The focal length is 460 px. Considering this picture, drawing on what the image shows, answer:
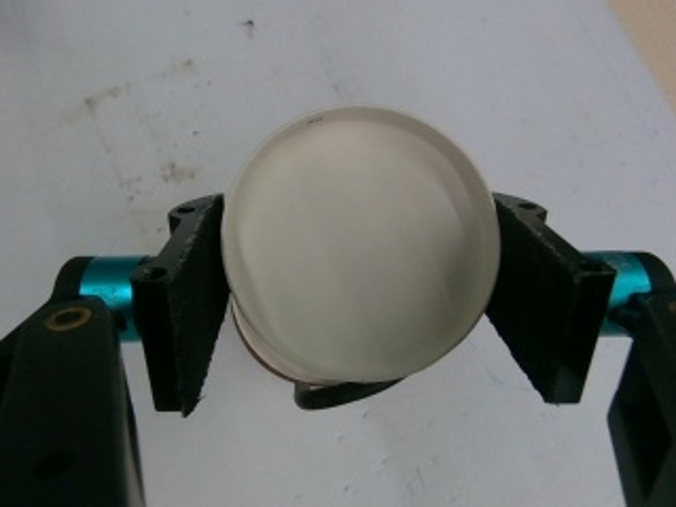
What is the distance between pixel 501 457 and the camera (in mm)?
277

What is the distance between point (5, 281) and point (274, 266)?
25.5 cm

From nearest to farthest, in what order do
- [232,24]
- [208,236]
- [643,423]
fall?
[643,423] < [208,236] < [232,24]

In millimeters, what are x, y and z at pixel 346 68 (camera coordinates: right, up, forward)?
(5, 125, 311)

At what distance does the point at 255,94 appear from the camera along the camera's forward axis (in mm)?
302

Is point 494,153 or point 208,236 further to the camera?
point 494,153

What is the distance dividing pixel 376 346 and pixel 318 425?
0.196 metres

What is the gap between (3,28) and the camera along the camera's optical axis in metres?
0.294

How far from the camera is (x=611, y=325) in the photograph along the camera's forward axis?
0.084m

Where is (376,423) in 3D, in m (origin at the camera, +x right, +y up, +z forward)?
(0.022, -0.100, 0.273)

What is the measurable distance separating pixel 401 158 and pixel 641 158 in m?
0.291

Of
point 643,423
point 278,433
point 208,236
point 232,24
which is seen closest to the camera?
point 643,423

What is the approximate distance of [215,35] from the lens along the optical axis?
0.307m

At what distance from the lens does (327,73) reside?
30.9 cm

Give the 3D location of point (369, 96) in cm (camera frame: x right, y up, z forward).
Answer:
(2.1, 10.5, 30.9)

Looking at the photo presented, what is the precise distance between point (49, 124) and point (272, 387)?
21.9 centimetres

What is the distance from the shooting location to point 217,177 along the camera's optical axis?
29.0 centimetres

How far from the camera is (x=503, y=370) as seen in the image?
0.286 metres

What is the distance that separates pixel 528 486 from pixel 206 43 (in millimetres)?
345

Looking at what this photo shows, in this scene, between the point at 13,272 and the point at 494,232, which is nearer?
the point at 494,232

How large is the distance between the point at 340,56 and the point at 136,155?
0.150m

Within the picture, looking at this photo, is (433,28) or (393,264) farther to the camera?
(433,28)

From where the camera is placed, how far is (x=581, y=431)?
0.284 m
